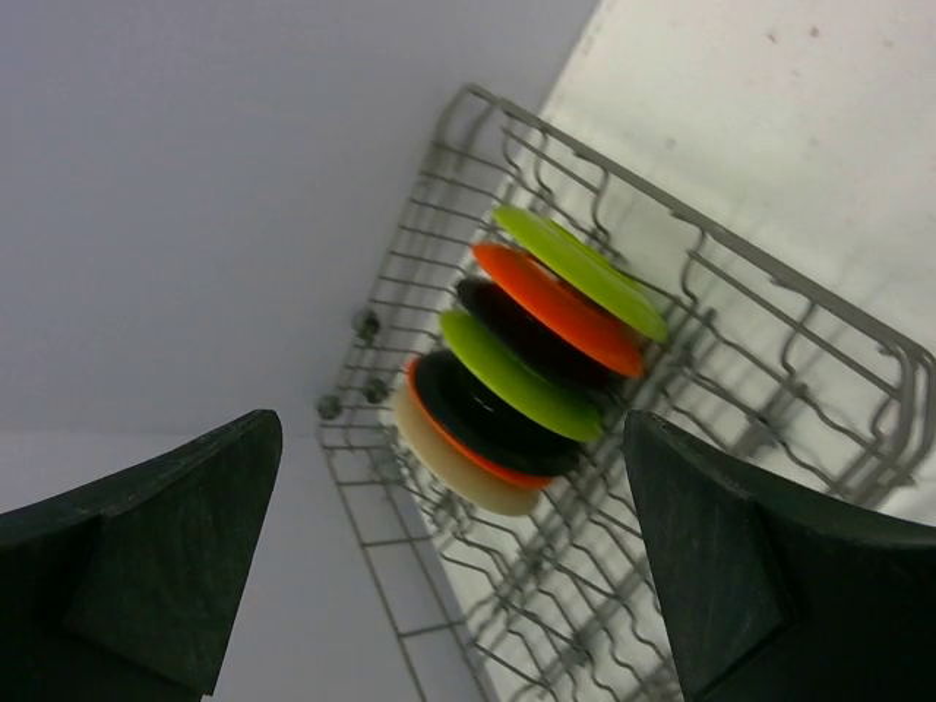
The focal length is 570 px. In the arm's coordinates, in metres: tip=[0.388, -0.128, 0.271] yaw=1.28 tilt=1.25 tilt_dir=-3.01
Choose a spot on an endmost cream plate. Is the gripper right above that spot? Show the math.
Endmost cream plate: at (495, 496)
Spot straight below the gripper: (843, 435)
Error right in the picture ≈ -0.197 m
Error up in the picture ≈ -0.039 m
Picture right, in the arm's axes = (cos(yaw), sin(yaw)) = (cos(1.28), sin(1.28)) = (0.287, 0.958)
Picture up, in the arm's axes = (-sin(yaw), cos(yaw)) = (-0.958, 0.287)
Move = error right × picture right + error up × picture up = -0.197 × (0.287, 0.958) + (-0.039) × (-0.958, 0.287) = (-0.019, -0.200) m
Target = tip + move = (0.388, -0.128) + (-0.019, -0.200) = (0.369, -0.328) m
Distance to move = √((-0.019)² + (-0.200)²) = 0.201 m
Lined up (within 0.02 m)? 0.201 ≥ 0.02, so no
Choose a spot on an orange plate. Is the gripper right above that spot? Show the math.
Orange plate: at (593, 329)
Spot straight below the gripper: (843, 435)
Error right in the picture ≈ -0.094 m
Error up in the picture ≈ 0.064 m
Picture right, in the arm's axes = (cos(yaw), sin(yaw)) = (cos(1.28), sin(1.28)) = (0.287, 0.958)
Picture up, in the arm's axes = (-sin(yaw), cos(yaw)) = (-0.958, 0.287)
Move = error right × picture right + error up × picture up = -0.094 × (0.287, 0.958) + 0.064 × (-0.958, 0.287) = (-0.088, -0.072) m
Target = tip + move = (0.388, -0.128) + (-0.088, -0.072) = (0.300, -0.200) m
Distance to move = √((-0.088)² + (-0.072)²) = 0.114 m
Lined up (within 0.02 m)? 0.114 ≥ 0.02, so no
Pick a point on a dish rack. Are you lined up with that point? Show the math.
Dish rack: at (771, 369)
Spot straight below the gripper: (843, 435)
Error right in the picture ≈ -0.037 m
Error up in the picture ≈ 0.042 m
Picture right, in the arm's axes = (cos(yaw), sin(yaw)) = (cos(1.28), sin(1.28)) = (0.287, 0.958)
Picture up, in the arm's axes = (-sin(yaw), cos(yaw)) = (-0.958, 0.287)
Move = error right × picture right + error up × picture up = -0.037 × (0.287, 0.958) + 0.042 × (-0.958, 0.287) = (-0.051, -0.023) m
Target = tip + move = (0.388, -0.128) + (-0.051, -0.023) = (0.337, -0.151) m
Distance to move = √((-0.051)² + (-0.023)²) = 0.056 m
Lined up (within 0.02 m)? 0.056 ≥ 0.02, so no
